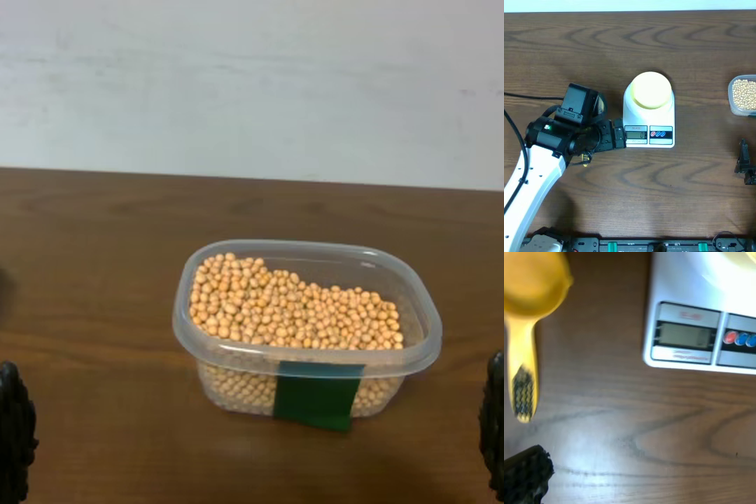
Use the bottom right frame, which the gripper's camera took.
- How far do I need to slide sideways to line up with the yellow plastic scoop located at (522, 330) in millimeters?
= 107 left
- Would the gripper still be short of the yellow plastic scoop located at (522, 330) after advancing 40mm in the direction it points? Reply YES or NO.
= YES
- up/down in my cam frame to face the yellow plastic scoop located at (522, 330)
= up
